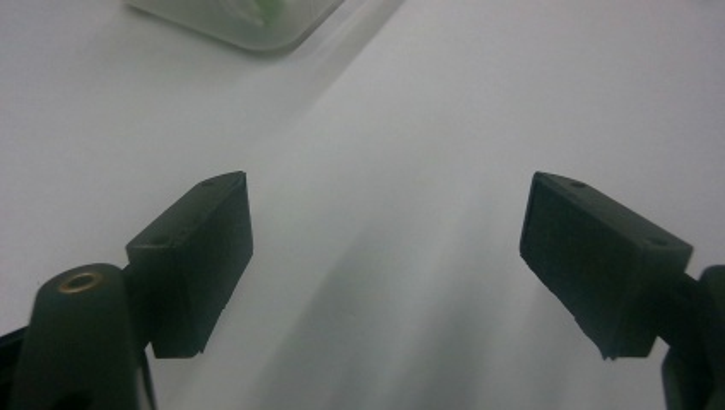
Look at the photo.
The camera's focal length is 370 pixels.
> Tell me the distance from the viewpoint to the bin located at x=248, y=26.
173 mm
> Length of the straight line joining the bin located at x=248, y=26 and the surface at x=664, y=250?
178 mm
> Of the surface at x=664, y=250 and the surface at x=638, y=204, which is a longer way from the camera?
The surface at x=638, y=204
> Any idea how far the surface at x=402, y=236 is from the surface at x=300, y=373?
57 mm
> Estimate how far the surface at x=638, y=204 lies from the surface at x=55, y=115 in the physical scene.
258 mm
